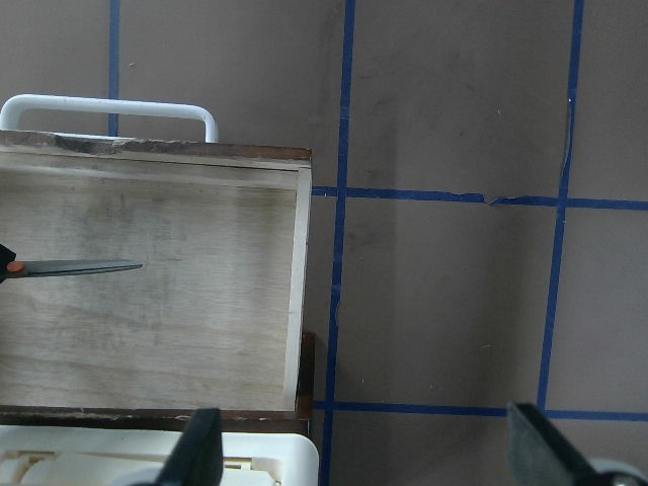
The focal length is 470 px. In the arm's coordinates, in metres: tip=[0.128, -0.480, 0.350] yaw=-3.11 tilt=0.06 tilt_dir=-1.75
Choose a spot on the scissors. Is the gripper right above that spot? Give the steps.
Scissors: at (12, 268)
Where the gripper would land: (336, 283)
Gap right in the picture ≈ -0.223 m
Gap up in the picture ≈ 0.040 m
Picture right, in the arm's axes = (cos(yaw), sin(yaw)) = (cos(-3.11), sin(-3.11)) = (-1.000, -0.032)
Picture up, in the arm's axes = (-sin(yaw), cos(yaw)) = (0.032, -1.000)
Move = gap right · picture right + gap up · picture up = -0.223 · (-1.000, -0.032) + 0.040 · (0.032, -1.000) = (0.224, -0.033) m
New position = tip + move = (0.128, -0.480) + (0.224, -0.033) = (0.352, -0.513) m
Length of the move = √(0.224² + (-0.033)²) = 0.226 m
Lined up (within 0.02 m)? 0.226 ≥ 0.02, so no
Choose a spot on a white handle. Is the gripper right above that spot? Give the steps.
White handle: at (18, 103)
Where the gripper would land: (336, 283)
Gap right in the picture ≈ -0.241 m
Gap up in the picture ≈ 0.163 m
Picture right, in the arm's axes = (cos(yaw), sin(yaw)) = (cos(-3.11), sin(-3.11)) = (-1.000, -0.032)
Picture up, in the arm's axes = (-sin(yaw), cos(yaw)) = (0.032, -1.000)
Move = gap right · picture right + gap up · picture up = -0.241 · (-1.000, -0.032) + 0.163 · (0.032, -1.000) = (0.246, -0.155) m
New position = tip + move = (0.128, -0.480) + (0.246, -0.155) = (0.374, -0.635) m
Length of the move = √(0.246² + (-0.155)²) = 0.291 m
Lined up (within 0.02 m)? 0.291 ≥ 0.02, so no
